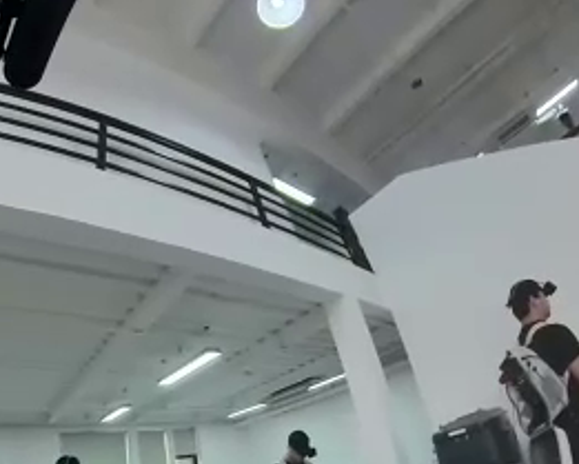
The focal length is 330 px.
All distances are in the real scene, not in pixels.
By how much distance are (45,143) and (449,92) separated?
22.038 feet

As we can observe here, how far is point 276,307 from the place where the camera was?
3488 millimetres

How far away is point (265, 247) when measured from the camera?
2.577 metres

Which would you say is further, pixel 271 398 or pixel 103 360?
pixel 271 398

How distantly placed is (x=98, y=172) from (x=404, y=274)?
3077 millimetres

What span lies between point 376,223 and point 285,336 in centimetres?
170.0

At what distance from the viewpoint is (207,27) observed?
4.562 meters

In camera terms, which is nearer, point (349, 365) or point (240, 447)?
point (349, 365)

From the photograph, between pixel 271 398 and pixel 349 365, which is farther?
pixel 271 398

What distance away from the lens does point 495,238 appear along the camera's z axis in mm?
3183

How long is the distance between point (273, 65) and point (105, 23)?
8.198 feet

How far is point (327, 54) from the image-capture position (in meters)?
5.474

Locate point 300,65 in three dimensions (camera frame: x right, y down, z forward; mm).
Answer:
(261, -2634, 5506)

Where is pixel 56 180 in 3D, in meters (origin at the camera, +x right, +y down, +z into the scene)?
(-1.186, -0.339, 1.539)

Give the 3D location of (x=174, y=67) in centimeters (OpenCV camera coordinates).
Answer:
(-124.9, -202.2, 389.1)

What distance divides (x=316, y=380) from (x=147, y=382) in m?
2.987

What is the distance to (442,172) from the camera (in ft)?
12.353

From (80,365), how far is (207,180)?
8.553 feet

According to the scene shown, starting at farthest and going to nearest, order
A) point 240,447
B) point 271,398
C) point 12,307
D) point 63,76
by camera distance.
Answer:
1. point 240,447
2. point 271,398
3. point 63,76
4. point 12,307

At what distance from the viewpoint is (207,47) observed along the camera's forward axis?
4.771 m

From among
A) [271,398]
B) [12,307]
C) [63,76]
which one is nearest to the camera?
[12,307]

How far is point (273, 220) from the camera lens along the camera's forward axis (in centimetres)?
350.1

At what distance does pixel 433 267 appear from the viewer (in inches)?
137.44
